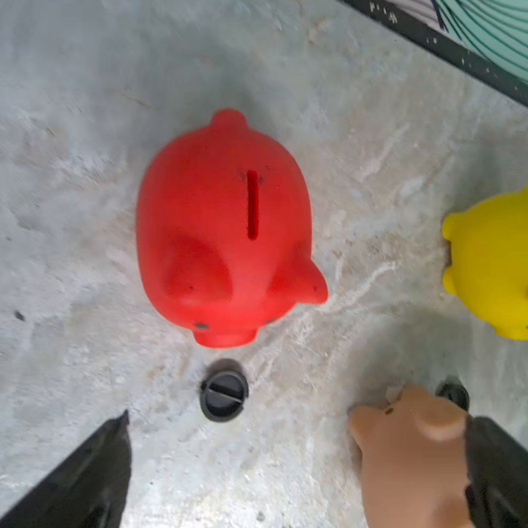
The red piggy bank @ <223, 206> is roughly 4 inches across.
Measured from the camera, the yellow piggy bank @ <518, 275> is 11 inches away.
